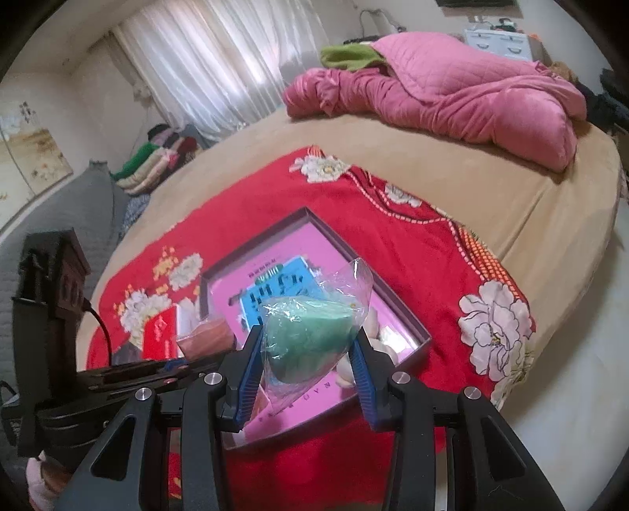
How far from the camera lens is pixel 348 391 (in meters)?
0.212

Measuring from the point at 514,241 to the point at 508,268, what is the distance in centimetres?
4.7

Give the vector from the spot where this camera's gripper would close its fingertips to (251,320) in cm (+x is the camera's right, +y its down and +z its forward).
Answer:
(-8.1, 3.5, 19.5)

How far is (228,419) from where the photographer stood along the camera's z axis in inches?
2.48

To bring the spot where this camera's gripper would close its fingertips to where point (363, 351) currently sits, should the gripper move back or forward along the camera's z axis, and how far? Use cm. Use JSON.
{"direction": "back", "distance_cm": 3.4}

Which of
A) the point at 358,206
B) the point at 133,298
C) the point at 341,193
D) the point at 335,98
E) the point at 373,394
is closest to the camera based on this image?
the point at 373,394

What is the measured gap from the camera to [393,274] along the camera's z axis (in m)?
0.271

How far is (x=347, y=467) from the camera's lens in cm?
16.8

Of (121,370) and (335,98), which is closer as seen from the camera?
(121,370)

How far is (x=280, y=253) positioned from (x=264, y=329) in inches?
11.22

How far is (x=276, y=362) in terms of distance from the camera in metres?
0.107

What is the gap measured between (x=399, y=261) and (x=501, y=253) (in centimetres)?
13.7

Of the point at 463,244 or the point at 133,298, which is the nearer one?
the point at 463,244

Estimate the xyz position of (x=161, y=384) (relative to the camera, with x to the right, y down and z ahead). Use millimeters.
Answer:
(-77, 60, 99)

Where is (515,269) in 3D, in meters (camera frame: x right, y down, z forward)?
(0.243, 0.001, 0.210)

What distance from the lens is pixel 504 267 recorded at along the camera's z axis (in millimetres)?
217

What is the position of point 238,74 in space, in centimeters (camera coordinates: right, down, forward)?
(-78.5, -212.0, 193.5)

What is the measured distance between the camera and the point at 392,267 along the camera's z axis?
0.907 feet

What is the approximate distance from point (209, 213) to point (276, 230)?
333 mm

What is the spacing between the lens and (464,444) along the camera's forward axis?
0.152ft

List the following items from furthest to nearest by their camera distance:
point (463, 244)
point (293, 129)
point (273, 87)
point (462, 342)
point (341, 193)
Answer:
1. point (273, 87)
2. point (293, 129)
3. point (341, 193)
4. point (463, 244)
5. point (462, 342)

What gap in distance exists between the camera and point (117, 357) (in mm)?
313

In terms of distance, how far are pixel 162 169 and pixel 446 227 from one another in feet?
6.552

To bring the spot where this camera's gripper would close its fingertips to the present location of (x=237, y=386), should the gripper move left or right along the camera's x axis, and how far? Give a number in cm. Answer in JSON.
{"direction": "left", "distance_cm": 2.6}

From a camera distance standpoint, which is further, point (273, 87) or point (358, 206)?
point (273, 87)

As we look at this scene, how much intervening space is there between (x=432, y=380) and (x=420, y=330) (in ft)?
0.167

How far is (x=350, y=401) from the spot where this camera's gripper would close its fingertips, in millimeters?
105
